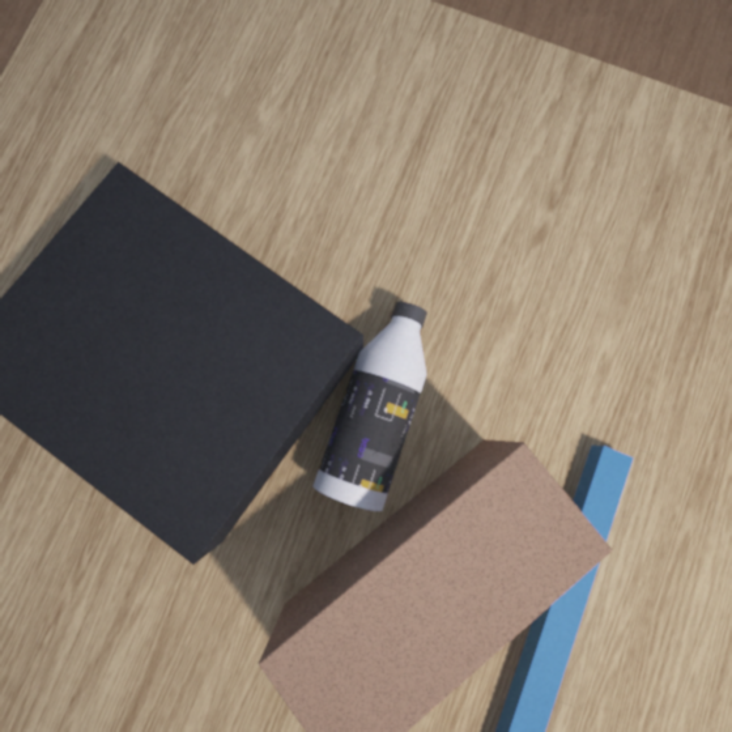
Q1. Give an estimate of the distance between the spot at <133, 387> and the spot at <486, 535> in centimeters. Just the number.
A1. 28

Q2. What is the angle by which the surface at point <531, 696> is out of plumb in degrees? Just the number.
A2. 90

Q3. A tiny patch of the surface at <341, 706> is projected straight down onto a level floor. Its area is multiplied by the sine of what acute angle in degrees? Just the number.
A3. 90

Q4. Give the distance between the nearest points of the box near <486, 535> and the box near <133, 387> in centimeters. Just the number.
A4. 8

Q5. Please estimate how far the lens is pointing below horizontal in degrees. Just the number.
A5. 82

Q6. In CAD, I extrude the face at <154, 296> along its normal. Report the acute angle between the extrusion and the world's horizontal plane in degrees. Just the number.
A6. 90

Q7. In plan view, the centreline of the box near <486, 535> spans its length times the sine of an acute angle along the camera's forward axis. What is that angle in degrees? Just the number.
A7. 38

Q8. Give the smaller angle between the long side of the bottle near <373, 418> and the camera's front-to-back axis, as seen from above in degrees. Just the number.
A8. 16

